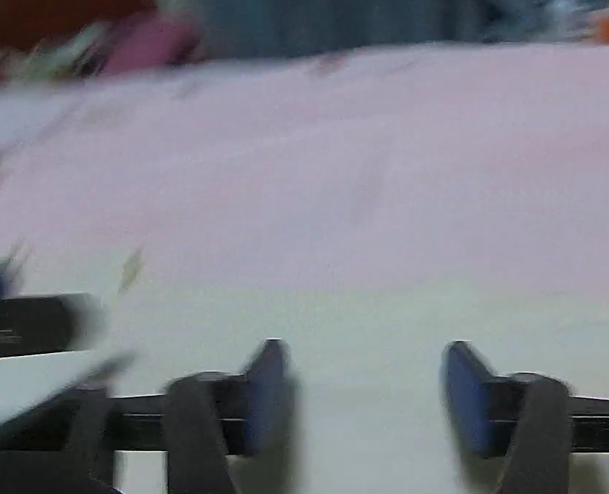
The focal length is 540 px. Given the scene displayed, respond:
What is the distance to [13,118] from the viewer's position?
0.458 metres

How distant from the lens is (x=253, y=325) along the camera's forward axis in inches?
8.67

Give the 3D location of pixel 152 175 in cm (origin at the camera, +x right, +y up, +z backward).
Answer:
(-9.4, 4.3, -32.2)

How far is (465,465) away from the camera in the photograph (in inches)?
5.92

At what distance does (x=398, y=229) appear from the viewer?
242 millimetres

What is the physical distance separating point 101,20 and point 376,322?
1765mm

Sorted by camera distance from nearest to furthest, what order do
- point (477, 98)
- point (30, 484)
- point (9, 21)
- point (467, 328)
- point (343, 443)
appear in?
point (30, 484) → point (343, 443) → point (467, 328) → point (477, 98) → point (9, 21)

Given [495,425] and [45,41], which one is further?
[45,41]

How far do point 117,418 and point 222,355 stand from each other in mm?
126

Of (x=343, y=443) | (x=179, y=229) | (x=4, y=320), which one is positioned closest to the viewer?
(x=4, y=320)

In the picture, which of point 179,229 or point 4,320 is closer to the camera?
point 4,320

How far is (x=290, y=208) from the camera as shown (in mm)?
270

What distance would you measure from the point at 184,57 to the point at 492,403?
1.620 metres

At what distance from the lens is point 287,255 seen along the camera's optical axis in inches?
9.70

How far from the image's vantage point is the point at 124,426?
8.7 cm

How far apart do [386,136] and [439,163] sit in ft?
0.133

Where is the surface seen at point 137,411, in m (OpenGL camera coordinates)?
(-0.030, -0.029, -0.089)

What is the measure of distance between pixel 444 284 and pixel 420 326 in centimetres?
2.3

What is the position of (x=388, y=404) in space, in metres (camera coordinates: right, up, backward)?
(0.028, -0.054, -0.179)

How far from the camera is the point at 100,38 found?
1.532 metres

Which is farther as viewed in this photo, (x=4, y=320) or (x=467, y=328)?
(x=467, y=328)

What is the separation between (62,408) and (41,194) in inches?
11.62

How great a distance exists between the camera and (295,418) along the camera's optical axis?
18.3 centimetres
